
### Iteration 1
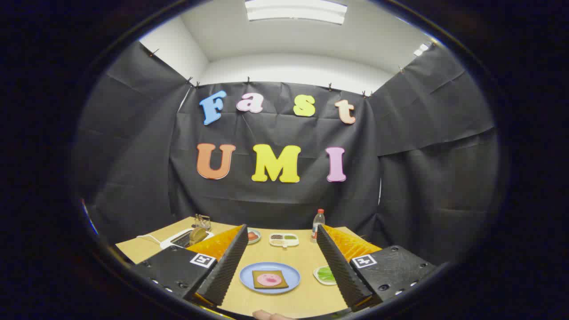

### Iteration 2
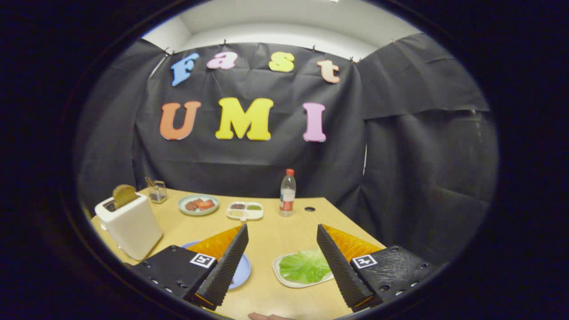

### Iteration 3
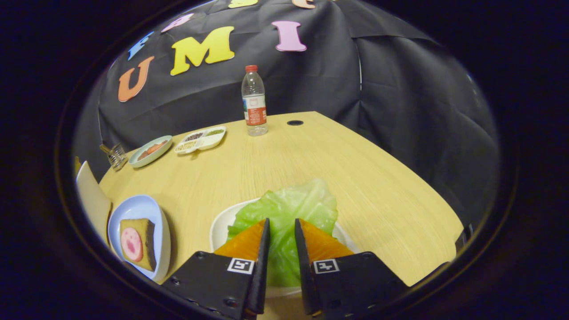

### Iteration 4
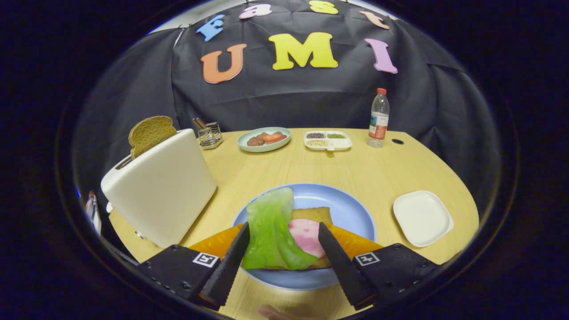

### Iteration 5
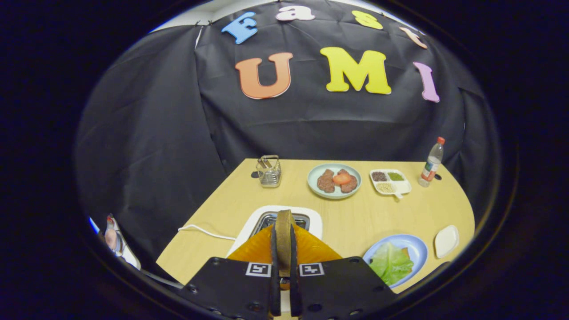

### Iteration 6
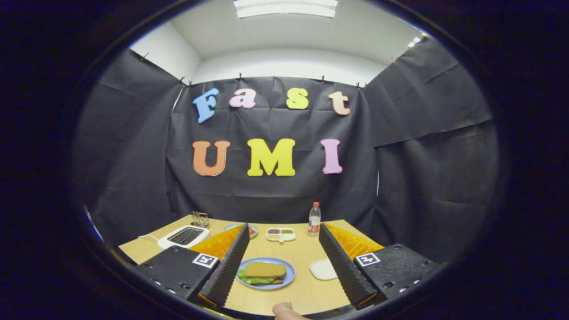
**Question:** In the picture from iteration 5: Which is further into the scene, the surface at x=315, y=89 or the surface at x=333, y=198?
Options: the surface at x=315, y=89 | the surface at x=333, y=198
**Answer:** the surface at x=315, y=89

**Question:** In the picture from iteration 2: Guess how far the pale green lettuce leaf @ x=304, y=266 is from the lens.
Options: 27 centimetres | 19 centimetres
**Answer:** 27 centimetres

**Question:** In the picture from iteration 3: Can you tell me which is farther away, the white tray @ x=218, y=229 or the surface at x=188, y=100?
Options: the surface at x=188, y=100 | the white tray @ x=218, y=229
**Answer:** the surface at x=188, y=100

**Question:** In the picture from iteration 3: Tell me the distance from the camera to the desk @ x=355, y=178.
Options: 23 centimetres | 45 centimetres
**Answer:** 23 centimetres

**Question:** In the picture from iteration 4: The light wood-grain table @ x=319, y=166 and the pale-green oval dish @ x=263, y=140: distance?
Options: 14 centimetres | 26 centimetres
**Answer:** 26 centimetres

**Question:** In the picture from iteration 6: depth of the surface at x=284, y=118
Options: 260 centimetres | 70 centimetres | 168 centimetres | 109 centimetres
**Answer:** 109 centimetres

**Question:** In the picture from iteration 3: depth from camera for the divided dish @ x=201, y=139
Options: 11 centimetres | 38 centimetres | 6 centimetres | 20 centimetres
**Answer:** 38 centimetres

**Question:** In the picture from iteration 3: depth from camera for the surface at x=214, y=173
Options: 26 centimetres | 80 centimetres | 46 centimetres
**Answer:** 26 centimetres

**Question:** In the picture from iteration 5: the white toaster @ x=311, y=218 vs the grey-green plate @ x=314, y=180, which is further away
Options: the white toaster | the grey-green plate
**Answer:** the grey-green plate

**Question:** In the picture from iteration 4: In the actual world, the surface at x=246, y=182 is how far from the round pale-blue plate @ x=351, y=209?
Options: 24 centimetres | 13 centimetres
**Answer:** 24 centimetres

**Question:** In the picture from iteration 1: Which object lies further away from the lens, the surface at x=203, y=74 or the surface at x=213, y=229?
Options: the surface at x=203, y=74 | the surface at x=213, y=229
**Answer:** the surface at x=203, y=74

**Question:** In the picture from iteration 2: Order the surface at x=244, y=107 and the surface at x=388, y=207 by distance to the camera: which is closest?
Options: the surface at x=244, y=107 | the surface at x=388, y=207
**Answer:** the surface at x=388, y=207

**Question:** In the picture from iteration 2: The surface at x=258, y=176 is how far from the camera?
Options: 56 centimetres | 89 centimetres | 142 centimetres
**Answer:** 89 centimetres

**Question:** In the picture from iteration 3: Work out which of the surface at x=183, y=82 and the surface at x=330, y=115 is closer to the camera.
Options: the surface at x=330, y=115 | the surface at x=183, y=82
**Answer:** the surface at x=183, y=82

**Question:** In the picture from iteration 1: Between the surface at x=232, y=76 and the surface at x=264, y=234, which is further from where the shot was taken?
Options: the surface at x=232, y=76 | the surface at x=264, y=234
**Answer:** the surface at x=232, y=76

